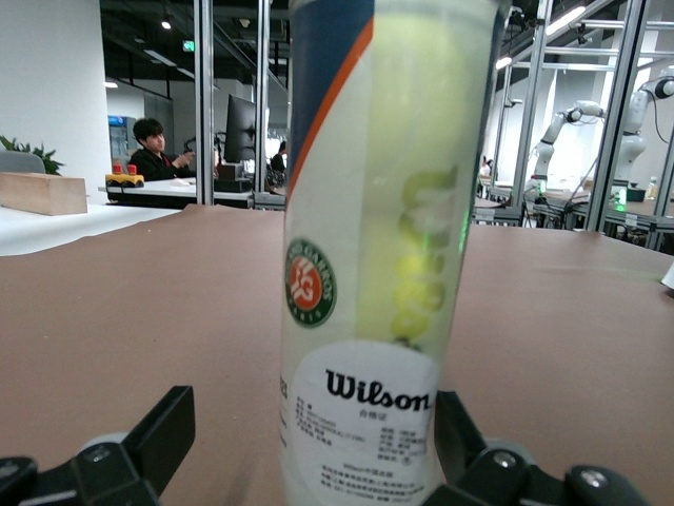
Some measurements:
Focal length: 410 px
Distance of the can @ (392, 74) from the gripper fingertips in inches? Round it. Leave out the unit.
5
